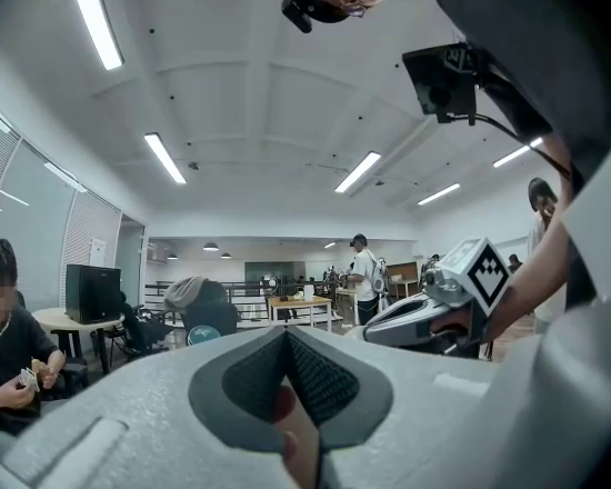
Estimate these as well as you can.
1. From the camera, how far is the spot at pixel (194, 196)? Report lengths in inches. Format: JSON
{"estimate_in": 137.7}
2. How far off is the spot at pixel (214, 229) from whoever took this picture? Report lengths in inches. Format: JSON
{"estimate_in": 138.7}
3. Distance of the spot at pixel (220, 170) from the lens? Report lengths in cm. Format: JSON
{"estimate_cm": 341.0}
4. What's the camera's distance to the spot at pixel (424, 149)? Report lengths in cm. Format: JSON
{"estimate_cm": 286.6}
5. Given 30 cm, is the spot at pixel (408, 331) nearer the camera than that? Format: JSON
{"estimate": true}
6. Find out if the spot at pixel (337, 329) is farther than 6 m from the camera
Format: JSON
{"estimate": false}
